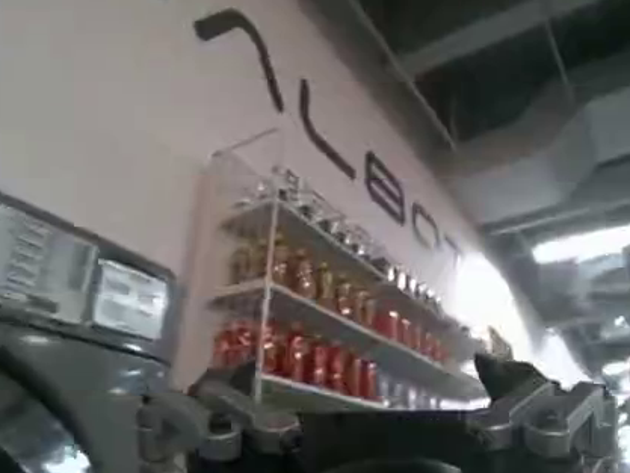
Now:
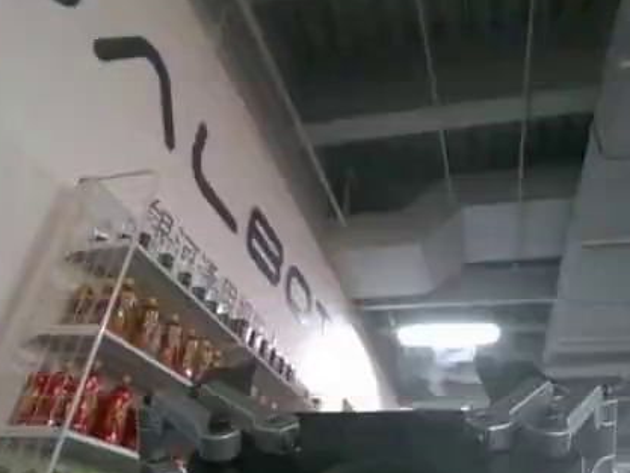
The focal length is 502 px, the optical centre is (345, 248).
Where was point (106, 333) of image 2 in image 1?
[272, 285]
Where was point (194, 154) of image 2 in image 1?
[301, 111]
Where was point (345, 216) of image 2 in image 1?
[456, 143]
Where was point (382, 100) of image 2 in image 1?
[476, 7]
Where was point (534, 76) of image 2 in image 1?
out of view
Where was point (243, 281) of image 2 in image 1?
[372, 225]
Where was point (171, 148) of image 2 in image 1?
[280, 110]
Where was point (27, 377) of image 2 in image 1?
[215, 334]
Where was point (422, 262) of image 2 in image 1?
[547, 173]
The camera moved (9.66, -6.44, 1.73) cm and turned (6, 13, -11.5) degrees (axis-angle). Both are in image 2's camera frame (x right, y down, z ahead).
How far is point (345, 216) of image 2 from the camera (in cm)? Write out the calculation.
Same point in image 1: (456, 143)
Lens distortion: small
Corrected for the turn = (456, 143) rotated by (-6, -13, 11.5) degrees = (353, 211)
Disparity in x = 353 - 345 = 8 px, too small to triangulate
Estimated depth: about 537.6 cm
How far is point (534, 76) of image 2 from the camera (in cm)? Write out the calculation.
Same point in image 1: out of view, so can't triangulate
Estimated depth: about 368.7 cm
